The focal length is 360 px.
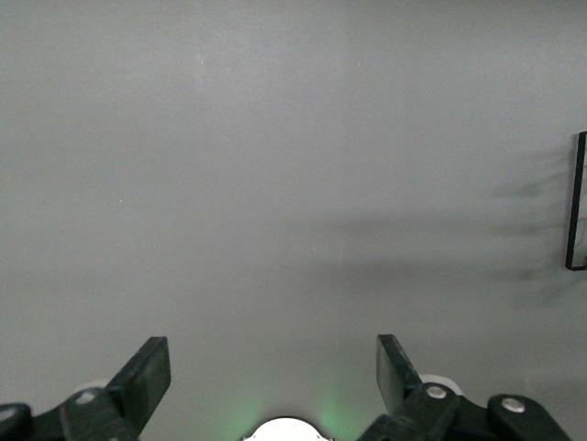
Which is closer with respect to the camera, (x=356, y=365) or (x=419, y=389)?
(x=419, y=389)

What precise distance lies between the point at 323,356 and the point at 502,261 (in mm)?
350

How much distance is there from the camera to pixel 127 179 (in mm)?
565

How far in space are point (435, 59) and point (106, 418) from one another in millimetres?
567

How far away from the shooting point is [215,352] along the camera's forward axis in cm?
65.1

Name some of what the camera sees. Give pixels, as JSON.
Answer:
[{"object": "holder", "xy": [576, 201]}]

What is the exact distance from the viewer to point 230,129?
54.1 centimetres

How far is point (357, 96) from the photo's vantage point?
525 millimetres

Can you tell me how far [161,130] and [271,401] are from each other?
52.8 centimetres

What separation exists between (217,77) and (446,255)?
45.9 centimetres

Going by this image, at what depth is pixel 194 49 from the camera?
511 mm

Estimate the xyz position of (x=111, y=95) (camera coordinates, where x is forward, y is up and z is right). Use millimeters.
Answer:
(530, 194, -278)

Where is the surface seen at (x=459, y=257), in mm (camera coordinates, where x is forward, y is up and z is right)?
(592, -55, 272)

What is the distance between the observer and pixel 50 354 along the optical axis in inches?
25.81

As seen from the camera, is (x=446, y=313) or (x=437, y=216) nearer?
(x=437, y=216)

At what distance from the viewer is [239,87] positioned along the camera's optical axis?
0.525 meters

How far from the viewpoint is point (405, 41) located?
1.655ft

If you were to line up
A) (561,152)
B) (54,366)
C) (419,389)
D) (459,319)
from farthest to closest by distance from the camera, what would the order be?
(54,366), (459,319), (561,152), (419,389)
